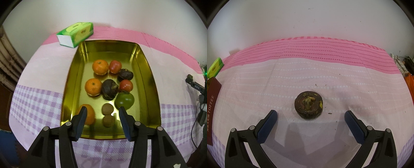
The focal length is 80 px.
[request] Please report the distance between the lens and point column 279, row 40. Report lengths in cm. Number only.
[reply] 25.6
[request] Please report the distance between the lens and point column 272, row 77. Report lengths in cm. Number only.
[reply] 14.7
[request] Please report the distance between the lens and point column 331, row 31. Report lengths in cm. Number only.
[reply] 23.7
[request] Please report the distance between the lens and point column 353, row 114. Report lengths in cm. Number only.
[reply] 8.9
[request] Please report the distance between the lens and point column 282, row 61. Report lengths in cm. Number only.
[reply] 17.3
[request] Please report the distance between the lens and point column 332, row 35. Report lengths in cm. Number only.
[reply] 25.2
[request] Judging from the image, how far is point column 353, row 114 from point column 331, row 31? Report lengths in cm. Number only.
[reply] 28.8
[request] Estimate depth: point column 332, row 107. Report lengths in cm. Number only.
[reply] 11.4
